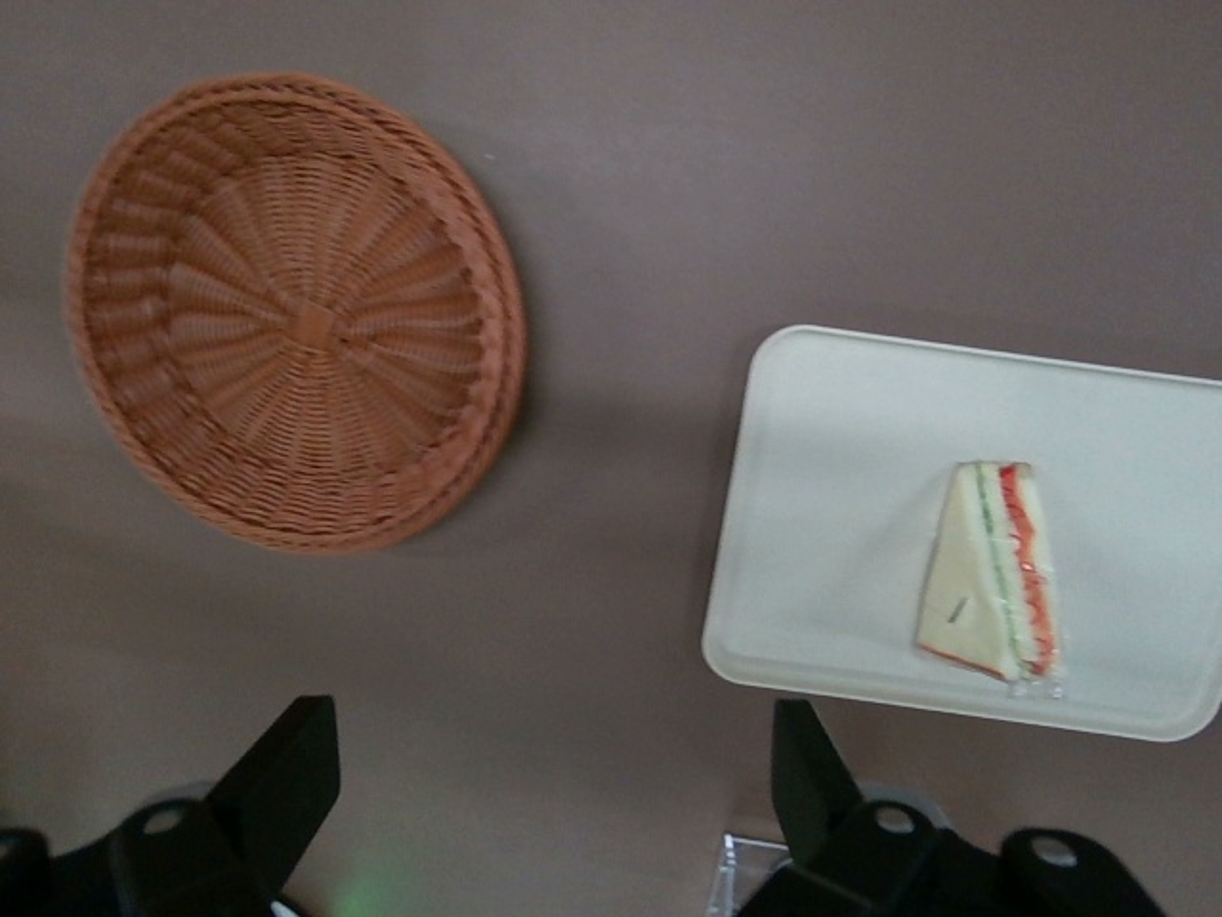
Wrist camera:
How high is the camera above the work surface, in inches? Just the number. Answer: 19.8
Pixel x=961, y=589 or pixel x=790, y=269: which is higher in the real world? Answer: pixel x=961, y=589
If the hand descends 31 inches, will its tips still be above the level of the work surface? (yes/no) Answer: no
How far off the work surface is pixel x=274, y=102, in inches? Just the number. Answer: 2.1
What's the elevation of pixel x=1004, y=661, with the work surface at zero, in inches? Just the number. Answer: 3.7
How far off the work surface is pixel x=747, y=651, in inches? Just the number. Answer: 0.0
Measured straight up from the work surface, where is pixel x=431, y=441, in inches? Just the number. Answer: 0.7
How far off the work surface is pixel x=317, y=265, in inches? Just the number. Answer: 0.6
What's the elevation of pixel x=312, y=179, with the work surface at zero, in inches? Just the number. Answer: 0.6
